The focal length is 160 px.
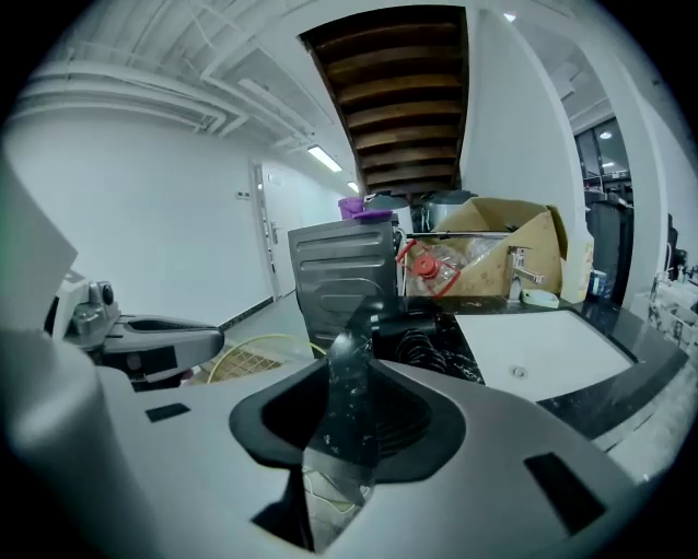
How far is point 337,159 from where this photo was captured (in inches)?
113.27

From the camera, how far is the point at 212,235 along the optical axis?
1.422 meters

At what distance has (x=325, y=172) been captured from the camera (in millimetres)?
3489

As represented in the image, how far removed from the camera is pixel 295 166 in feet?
8.448

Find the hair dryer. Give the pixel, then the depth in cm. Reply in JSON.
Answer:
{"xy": [420, 326], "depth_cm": 27.3}

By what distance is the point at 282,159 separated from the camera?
7.445 feet

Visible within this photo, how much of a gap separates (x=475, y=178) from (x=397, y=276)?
5.870 feet

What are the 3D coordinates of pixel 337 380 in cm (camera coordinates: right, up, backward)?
(-1.9, -16.5, -24.7)

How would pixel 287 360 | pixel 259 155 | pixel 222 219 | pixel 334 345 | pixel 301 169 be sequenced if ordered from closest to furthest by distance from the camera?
pixel 334 345, pixel 287 360, pixel 222 219, pixel 259 155, pixel 301 169

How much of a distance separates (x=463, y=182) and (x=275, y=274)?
289.7 centimetres

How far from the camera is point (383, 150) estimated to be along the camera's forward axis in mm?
1638

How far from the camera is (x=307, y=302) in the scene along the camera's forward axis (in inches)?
33.77

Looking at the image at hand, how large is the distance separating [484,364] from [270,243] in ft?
8.071

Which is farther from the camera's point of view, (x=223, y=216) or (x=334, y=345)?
(x=223, y=216)

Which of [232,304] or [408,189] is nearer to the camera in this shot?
[232,304]

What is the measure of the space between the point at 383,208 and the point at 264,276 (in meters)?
1.766

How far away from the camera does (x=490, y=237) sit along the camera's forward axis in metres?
0.538

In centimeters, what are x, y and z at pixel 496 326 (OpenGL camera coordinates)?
(35.9, -11.6, -31.8)
